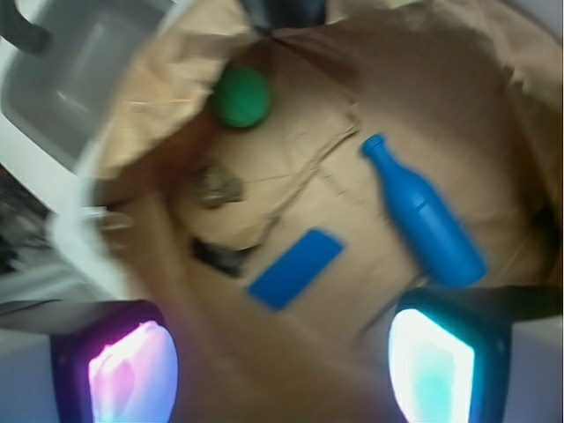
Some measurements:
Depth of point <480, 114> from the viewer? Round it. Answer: 18 centimeters.
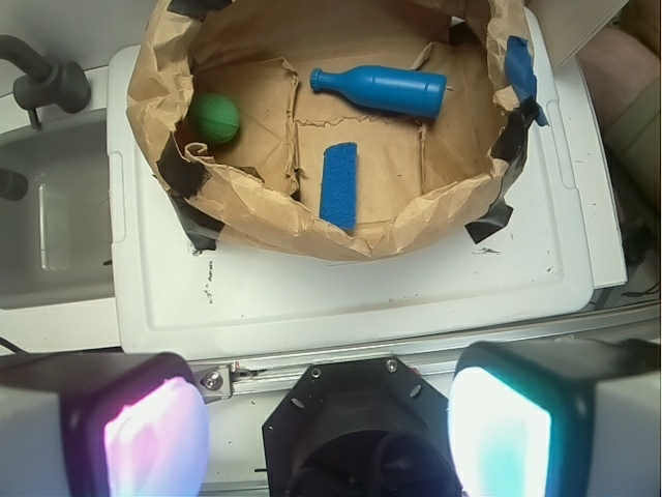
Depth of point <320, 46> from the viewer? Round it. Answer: 30 centimeters.
